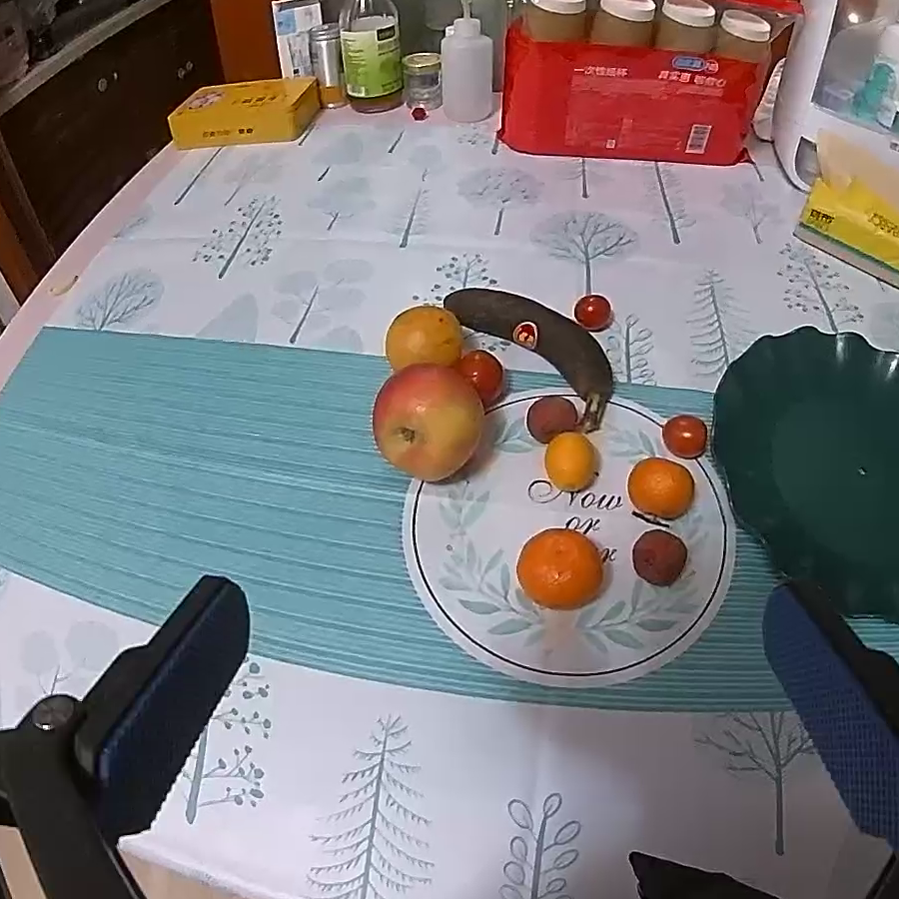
Do you know how wide the red apple seen at <428, 420> is? Roughly is fine.
I'd say 7 centimetres.
Which sits closer to the camera, the red apple seen at <428, 420> or the yellow tissue pack seen at <860, 217>, in this frame?
The red apple is nearer the lens.
Distance of the dark banana seen at <521, 321> relative to the yellow tissue pack seen at <860, 217>? Roughly is fine.
My estimate is 37 centimetres.
